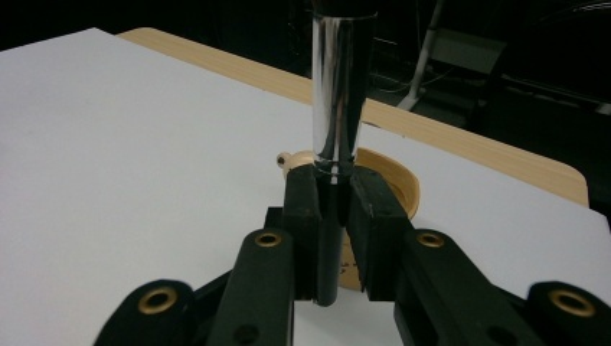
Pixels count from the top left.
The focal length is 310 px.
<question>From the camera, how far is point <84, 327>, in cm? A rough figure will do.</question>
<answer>About 20 centimeters from the camera.</answer>
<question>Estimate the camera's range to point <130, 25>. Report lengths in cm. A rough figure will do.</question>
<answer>123 centimeters, roughly.</answer>
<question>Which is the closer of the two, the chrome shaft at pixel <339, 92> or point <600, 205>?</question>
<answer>Pretty sure it's the chrome shaft at pixel <339, 92>.</answer>
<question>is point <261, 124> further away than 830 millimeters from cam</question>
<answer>nope</answer>
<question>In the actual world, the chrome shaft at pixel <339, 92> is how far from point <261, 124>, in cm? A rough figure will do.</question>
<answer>My estimate is 30 centimeters.</answer>
